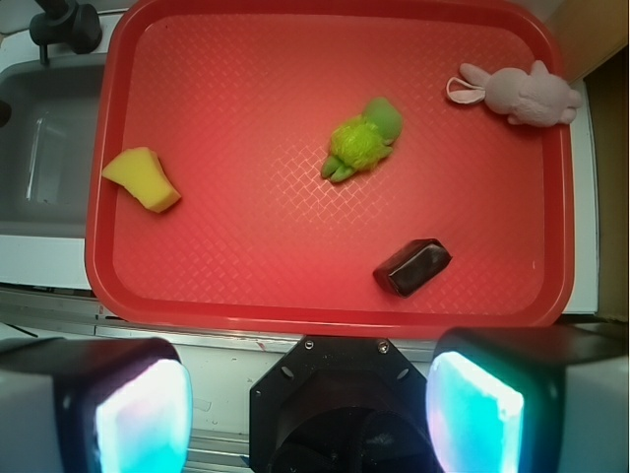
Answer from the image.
[INFO] camera-to-black box at (x=413, y=266) distance (cm): 22.7
[INFO] viewer distance to the surface at (x=256, y=124) (cm): 28.1
[INFO] depth at the surface at (x=495, y=201) (cm): 27.2
[INFO] the surface at (x=61, y=105) depth from viewpoint (cm): 30.0
[INFO] range the surface at (x=281, y=205) to the black box at (x=413, y=266) (cm): 11.8
[INFO] the surface at (x=517, y=262) camera depth (cm): 26.7
[INFO] d(the surface at (x=495, y=201), the surface at (x=61, y=105)) (cm): 41.6
[INFO] sensor-to-surface at (x=21, y=90) distance (cm): 30.1
